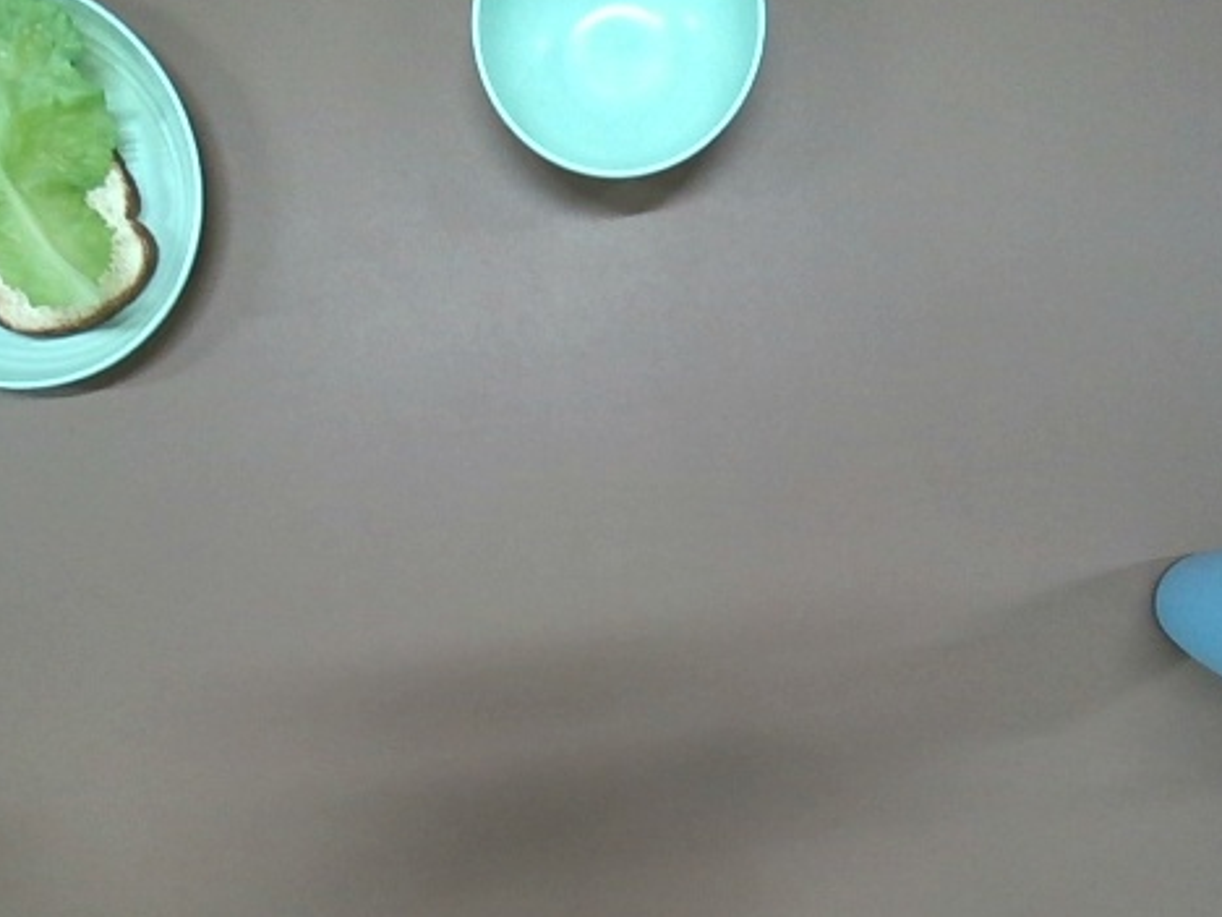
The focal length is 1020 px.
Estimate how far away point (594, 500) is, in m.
0.559
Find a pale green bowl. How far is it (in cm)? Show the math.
Position in the image: (612, 64)
Edges: (479, 69), (755, 69)
Apparent size = 755 - 479 = 276 px
Actual size ≈ 13.4 cm
Depth = focal length * actual size / apparent size = 1020 * 13.4 / 276 = 49.5 cm
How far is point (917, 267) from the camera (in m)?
0.535
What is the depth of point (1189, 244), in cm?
53.3
